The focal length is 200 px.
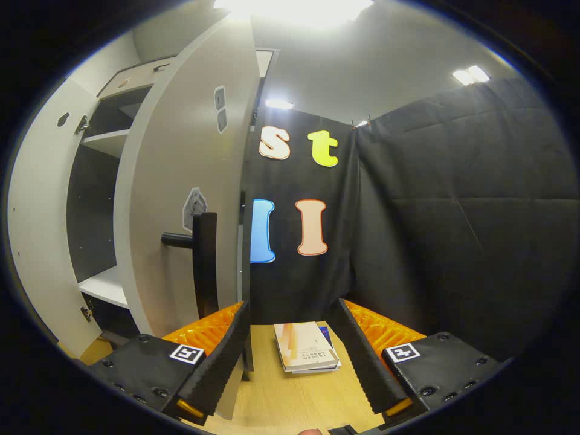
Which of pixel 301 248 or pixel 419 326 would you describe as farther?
pixel 301 248

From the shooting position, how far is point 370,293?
840mm

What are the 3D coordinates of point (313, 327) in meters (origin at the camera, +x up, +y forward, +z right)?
(-0.495, 0.644, 0.096)

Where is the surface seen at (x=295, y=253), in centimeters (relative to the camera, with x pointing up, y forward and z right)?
(-20.0, 92.3, 2.5)

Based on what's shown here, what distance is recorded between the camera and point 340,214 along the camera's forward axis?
41.85 inches

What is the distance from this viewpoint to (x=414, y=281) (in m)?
0.64

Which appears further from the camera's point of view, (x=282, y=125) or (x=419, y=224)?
(x=282, y=125)

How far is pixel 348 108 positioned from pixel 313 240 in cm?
168.6

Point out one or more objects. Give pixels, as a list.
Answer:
- wooden table (290, 399)

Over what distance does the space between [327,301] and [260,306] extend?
39.0 centimetres

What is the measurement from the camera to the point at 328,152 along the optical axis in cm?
110.0

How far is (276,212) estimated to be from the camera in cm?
91.8

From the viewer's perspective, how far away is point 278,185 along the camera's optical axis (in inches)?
37.29

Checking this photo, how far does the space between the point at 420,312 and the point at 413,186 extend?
2.035ft

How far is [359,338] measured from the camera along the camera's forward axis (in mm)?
83

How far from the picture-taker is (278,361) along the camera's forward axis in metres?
0.52

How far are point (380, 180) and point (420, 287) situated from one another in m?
0.64

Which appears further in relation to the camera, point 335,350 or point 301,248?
point 301,248
